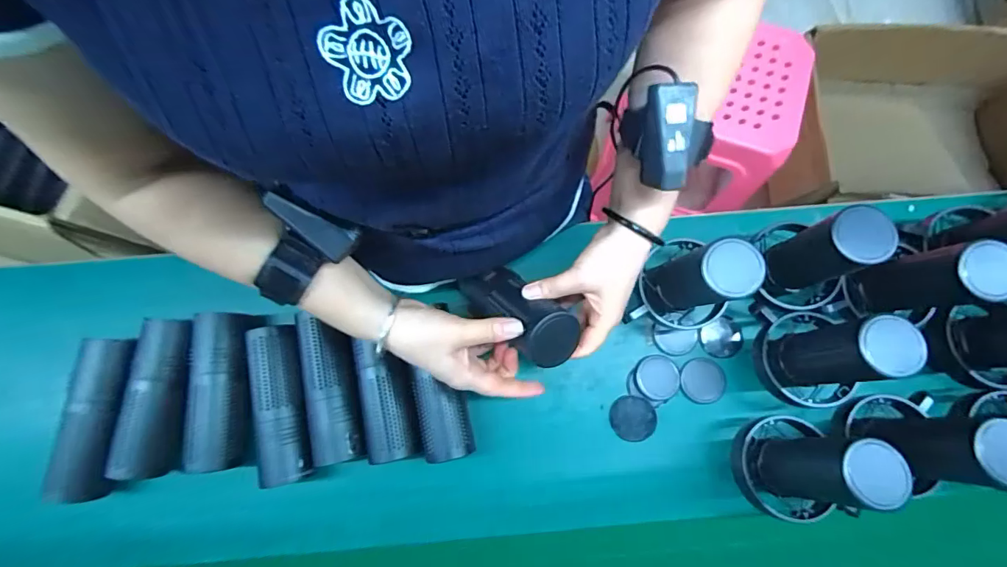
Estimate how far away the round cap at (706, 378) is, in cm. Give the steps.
Edges: (703, 357), (703, 404)
Actual size ~ 5.6 cm
Size in pixels = 404 - 357 = 47 px
Focal length ~ 440 px
Depth = focal length * actual size / size in pixels = 440 * 5.6 / 47 = 52.4 cm
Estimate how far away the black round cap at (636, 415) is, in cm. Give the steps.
Edges: (608, 419), (657, 419)
Actual size ~ 5.6 cm
Size in pixels = 657 - 608 = 49 px
Depth = focal length * actual size / size in pixels = 440 * 5.6 / 49 = 50.3 cm
